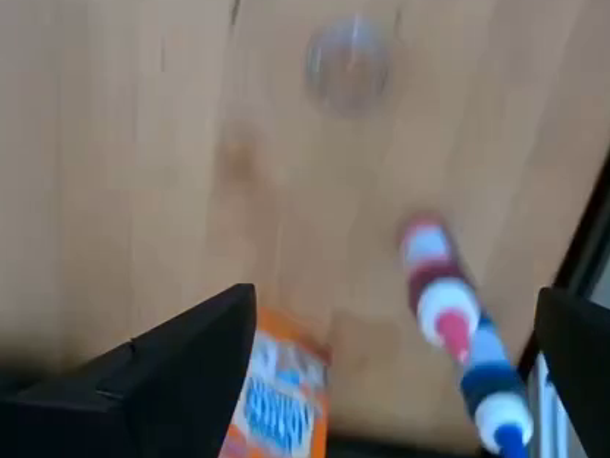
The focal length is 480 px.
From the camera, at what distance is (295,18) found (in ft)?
0.860

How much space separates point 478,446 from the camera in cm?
36.9

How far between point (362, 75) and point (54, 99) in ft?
0.595

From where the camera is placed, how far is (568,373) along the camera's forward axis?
88 mm

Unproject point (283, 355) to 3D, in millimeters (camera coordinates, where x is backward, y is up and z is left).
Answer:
(-311, -82, 13)

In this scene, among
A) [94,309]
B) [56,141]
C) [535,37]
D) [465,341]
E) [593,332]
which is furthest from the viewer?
[94,309]

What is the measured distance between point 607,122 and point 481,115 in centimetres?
7.8

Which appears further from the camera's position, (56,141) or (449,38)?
(56,141)

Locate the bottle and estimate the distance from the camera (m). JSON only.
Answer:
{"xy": [461, 339], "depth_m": 0.204}

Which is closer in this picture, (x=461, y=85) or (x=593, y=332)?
(x=593, y=332)

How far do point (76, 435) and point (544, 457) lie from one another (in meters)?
0.337

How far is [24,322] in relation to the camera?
35.4cm

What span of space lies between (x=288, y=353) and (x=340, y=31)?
202 mm

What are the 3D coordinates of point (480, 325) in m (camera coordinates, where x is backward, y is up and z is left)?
(-0.304, -0.063, -0.116)

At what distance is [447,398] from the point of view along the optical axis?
0.353 meters

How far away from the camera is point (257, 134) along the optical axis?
0.288 meters

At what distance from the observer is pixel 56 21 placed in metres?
0.275

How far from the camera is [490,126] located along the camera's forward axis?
27.4cm
